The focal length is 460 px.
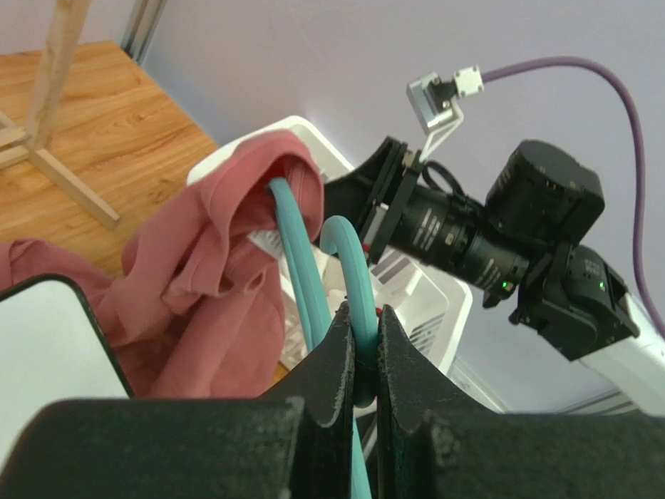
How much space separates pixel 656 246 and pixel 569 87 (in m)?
0.26

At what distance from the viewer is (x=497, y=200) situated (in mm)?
323

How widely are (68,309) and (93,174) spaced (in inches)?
13.75

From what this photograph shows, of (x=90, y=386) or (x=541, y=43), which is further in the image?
(x=541, y=43)

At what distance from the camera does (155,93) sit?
813mm

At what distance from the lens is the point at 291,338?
59.7cm

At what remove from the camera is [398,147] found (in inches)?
13.41

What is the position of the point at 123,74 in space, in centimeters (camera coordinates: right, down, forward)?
(-34.2, -28.8, 79.2)

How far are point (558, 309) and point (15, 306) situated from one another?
1.250 feet

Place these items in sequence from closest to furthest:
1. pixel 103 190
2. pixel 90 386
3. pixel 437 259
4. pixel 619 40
pixel 437 259 < pixel 90 386 < pixel 619 40 < pixel 103 190

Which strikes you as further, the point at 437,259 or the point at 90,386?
the point at 90,386

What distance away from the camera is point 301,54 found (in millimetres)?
733

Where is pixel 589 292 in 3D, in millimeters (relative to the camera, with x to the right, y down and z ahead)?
(188, 32, 322)

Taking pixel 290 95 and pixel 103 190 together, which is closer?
pixel 103 190

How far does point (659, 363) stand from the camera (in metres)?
0.34

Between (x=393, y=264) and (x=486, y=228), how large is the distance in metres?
0.48

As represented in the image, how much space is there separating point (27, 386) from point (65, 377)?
2.6cm

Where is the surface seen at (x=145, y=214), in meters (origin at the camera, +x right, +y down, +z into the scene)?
(-0.260, -0.049, 0.668)

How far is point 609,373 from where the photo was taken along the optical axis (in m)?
0.36

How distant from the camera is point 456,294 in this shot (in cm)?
77.9

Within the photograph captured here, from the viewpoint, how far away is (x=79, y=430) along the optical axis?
0.112 ft

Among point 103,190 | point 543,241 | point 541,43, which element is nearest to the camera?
point 543,241

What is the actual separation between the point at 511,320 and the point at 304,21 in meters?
0.56
